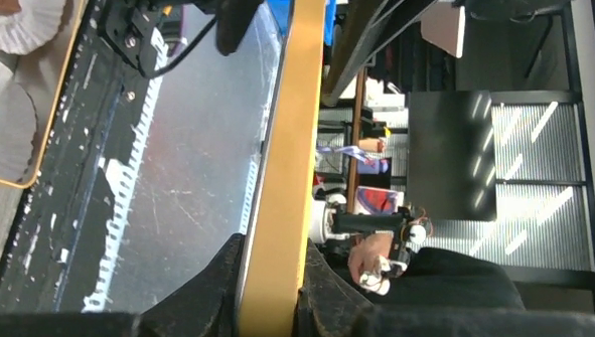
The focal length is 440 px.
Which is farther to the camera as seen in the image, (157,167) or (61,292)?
(157,167)

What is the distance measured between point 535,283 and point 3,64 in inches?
160.12

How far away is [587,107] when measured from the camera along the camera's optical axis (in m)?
3.85

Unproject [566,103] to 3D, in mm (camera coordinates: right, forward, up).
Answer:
(2365, 3982, 574)

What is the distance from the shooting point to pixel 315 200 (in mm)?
1195

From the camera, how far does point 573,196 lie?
12.211 ft

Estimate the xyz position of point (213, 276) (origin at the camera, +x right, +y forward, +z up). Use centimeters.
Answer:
(-1.9, 9.8, -2.5)

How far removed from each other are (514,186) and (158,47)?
3888mm

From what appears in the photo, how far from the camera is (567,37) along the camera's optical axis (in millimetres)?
4145

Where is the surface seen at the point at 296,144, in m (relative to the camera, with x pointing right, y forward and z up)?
(-0.001, 0.121, 0.007)

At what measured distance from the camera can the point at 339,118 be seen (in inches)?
130.77

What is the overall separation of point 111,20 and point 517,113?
4.22 meters

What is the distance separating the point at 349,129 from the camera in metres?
3.10

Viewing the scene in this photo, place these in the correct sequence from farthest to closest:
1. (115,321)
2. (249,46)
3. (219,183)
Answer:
(249,46) → (219,183) → (115,321)

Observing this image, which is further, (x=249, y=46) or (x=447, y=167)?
(x=447, y=167)

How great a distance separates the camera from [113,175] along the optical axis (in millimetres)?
431

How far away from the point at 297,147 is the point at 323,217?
3.278 feet

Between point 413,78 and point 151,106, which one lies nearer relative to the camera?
point 151,106

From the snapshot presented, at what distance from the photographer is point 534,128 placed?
3966 mm

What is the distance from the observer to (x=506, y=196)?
379.6 centimetres

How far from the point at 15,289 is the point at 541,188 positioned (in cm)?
414.3

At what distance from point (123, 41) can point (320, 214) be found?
0.75m

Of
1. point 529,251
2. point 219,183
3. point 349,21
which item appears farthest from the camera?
point 529,251
